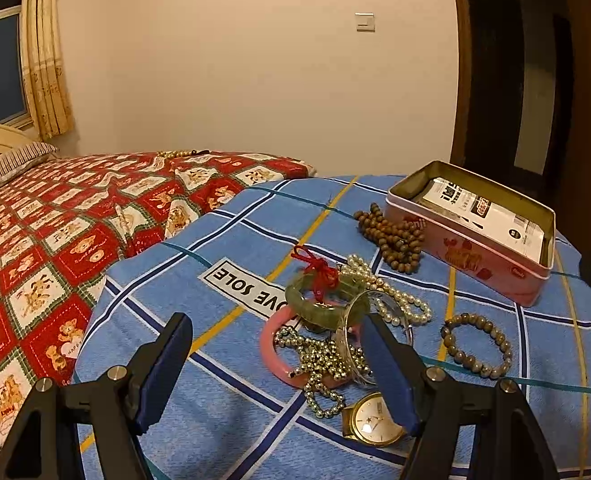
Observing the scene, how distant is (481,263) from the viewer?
218 millimetres

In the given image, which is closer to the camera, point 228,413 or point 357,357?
point 228,413

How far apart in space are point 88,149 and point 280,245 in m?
2.196

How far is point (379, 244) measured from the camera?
0.862 feet

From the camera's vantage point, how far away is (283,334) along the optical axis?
188mm

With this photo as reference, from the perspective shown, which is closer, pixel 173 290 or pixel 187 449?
pixel 187 449

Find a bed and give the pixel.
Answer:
(24, 248)

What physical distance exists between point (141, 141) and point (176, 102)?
1.659 feet

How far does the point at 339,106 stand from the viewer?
1.217 metres

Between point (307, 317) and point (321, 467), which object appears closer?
point (321, 467)

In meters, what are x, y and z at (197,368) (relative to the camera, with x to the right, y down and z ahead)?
(-0.061, 0.083, 0.156)

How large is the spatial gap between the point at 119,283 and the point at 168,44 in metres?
1.742

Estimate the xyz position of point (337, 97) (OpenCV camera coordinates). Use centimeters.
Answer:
(21.0, -67.8, 119.5)

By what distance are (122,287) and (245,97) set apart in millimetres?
1408

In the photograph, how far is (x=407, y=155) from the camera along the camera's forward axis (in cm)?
123.3

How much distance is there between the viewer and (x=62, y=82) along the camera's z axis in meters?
1.186

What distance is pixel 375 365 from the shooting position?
92 millimetres

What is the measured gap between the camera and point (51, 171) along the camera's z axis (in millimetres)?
766
